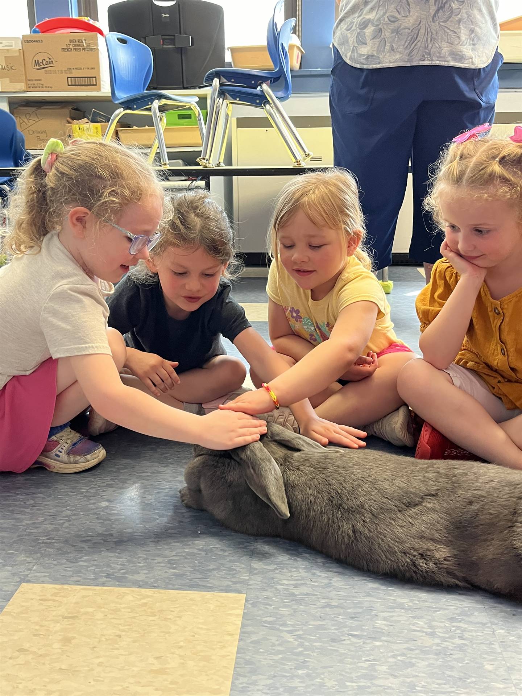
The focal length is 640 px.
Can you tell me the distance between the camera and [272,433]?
3.69ft

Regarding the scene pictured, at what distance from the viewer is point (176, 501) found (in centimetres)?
121

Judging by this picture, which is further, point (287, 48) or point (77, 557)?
point (287, 48)

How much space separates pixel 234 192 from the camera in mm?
4168

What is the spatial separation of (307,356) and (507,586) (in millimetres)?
606

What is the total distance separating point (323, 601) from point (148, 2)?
4.50m

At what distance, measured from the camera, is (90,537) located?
108 centimetres

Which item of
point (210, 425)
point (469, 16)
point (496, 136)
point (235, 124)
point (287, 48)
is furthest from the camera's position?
point (235, 124)

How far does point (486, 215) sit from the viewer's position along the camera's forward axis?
1.24 meters

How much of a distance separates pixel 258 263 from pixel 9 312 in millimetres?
3117

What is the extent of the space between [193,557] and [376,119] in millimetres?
1447

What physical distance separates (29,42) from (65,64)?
267 mm

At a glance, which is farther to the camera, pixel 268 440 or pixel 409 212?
pixel 409 212

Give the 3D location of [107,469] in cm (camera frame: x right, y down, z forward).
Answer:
(-33, 26, 136)

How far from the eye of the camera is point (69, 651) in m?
0.79

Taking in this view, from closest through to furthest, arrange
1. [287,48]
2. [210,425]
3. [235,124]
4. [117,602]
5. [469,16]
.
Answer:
1. [117,602]
2. [210,425]
3. [469,16]
4. [287,48]
5. [235,124]

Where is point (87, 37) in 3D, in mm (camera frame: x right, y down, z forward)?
(-1137, -2033, 4195)

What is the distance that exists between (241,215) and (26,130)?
1.63 metres

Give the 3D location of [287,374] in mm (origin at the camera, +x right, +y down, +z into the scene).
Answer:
(53, 53, 1296)

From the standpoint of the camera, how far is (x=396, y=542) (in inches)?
37.0

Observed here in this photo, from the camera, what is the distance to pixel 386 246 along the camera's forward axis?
2143mm

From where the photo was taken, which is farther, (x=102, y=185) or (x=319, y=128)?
(x=319, y=128)

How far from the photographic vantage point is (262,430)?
1.09 metres
